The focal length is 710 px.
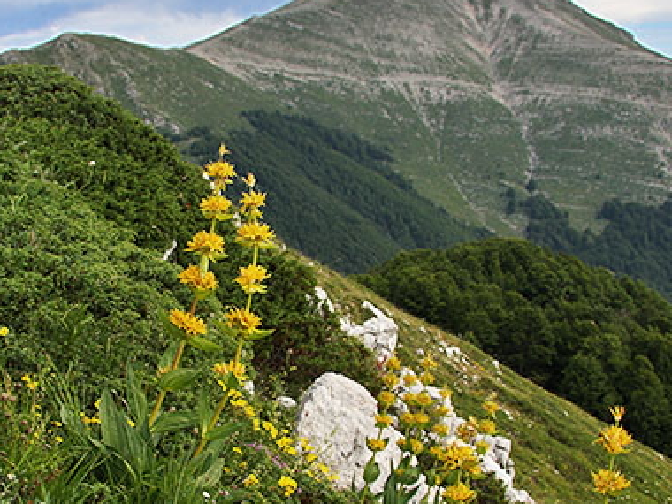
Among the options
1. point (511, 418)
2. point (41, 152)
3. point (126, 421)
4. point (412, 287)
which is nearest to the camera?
point (126, 421)

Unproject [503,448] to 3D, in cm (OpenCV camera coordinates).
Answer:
(361, 431, 1565)

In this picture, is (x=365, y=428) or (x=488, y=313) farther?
(x=488, y=313)

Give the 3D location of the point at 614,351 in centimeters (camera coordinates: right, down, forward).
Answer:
(2350, 857, 6228)

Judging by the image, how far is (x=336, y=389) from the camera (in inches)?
332

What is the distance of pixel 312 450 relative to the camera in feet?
22.5

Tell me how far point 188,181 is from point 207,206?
7258 mm

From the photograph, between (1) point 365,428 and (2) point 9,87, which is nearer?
(1) point 365,428

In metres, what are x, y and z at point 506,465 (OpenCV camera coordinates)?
(3.53, 4.49, 14.94)

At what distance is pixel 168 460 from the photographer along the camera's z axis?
3.90 meters

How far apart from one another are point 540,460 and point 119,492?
2015cm

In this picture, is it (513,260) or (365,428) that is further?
(513,260)

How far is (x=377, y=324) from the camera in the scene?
15.8 metres

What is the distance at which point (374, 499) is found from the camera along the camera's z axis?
6.00 metres

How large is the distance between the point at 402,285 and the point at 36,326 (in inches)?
2167

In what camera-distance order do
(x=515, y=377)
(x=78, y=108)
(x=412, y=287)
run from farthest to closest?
(x=412, y=287) → (x=515, y=377) → (x=78, y=108)

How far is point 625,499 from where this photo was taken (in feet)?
84.1

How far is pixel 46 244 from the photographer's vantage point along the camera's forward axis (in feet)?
22.3

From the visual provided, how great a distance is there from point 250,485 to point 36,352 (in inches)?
78.0

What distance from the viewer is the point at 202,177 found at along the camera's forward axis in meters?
11.7

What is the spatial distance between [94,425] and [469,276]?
61.9m

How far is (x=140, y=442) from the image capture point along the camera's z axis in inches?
151

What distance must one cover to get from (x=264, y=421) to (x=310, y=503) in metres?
1.05
